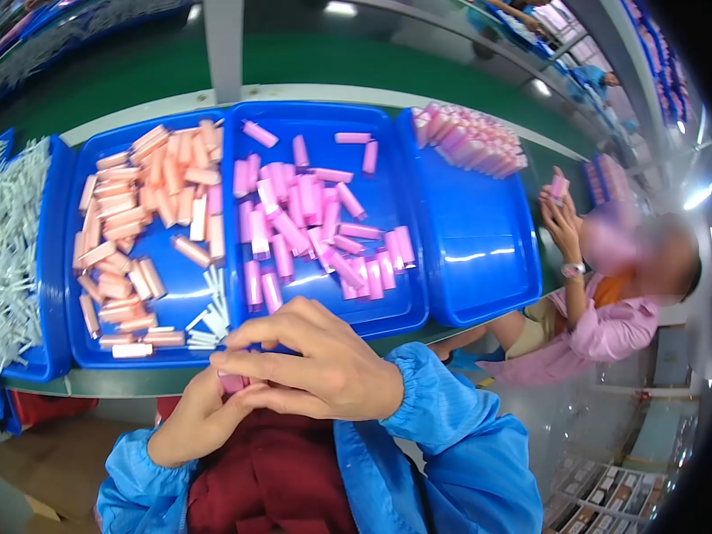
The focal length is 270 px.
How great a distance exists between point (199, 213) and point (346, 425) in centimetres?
30.2

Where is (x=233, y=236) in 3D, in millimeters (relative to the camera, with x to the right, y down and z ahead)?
(-135, -35, 277)

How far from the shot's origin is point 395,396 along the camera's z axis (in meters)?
0.215

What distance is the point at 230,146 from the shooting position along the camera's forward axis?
291mm

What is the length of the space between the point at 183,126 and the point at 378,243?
31.2 centimetres

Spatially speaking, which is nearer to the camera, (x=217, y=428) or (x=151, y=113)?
(x=217, y=428)

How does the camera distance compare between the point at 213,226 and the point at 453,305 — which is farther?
the point at 453,305

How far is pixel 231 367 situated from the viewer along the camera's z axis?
16.3 cm

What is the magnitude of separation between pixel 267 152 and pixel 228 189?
8.2 centimetres

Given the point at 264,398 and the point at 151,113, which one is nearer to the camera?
the point at 264,398

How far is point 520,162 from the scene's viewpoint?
1.282 feet

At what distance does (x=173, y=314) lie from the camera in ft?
0.870

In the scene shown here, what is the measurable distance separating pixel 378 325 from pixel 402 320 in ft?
0.109

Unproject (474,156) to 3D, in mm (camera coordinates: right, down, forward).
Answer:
(187, -169, 369)

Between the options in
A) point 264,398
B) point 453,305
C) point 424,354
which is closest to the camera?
point 264,398

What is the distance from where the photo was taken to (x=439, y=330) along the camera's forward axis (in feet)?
1.260

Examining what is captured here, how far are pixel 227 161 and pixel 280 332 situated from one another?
0.231 metres

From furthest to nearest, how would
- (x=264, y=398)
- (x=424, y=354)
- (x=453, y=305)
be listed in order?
(x=453, y=305), (x=424, y=354), (x=264, y=398)

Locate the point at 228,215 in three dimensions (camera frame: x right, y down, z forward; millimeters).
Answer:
(-143, -60, 281)

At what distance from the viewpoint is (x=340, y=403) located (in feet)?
0.576

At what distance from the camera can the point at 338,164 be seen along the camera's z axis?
36.4 centimetres

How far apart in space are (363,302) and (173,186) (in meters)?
0.281

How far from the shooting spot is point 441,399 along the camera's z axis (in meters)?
0.237
